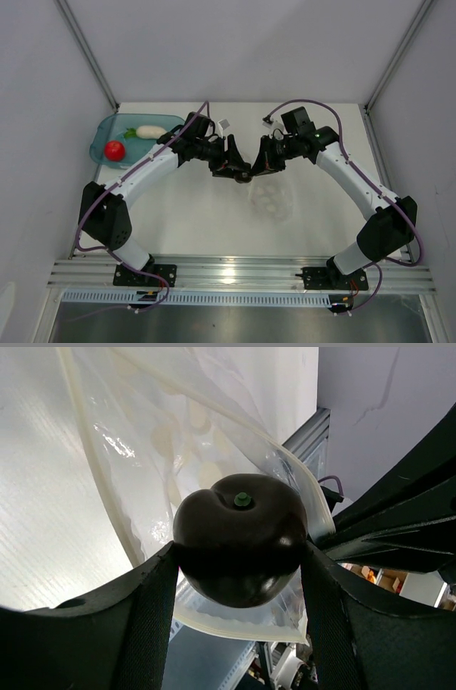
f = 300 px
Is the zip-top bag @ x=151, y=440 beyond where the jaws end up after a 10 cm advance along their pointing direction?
yes

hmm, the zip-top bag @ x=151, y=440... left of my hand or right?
left

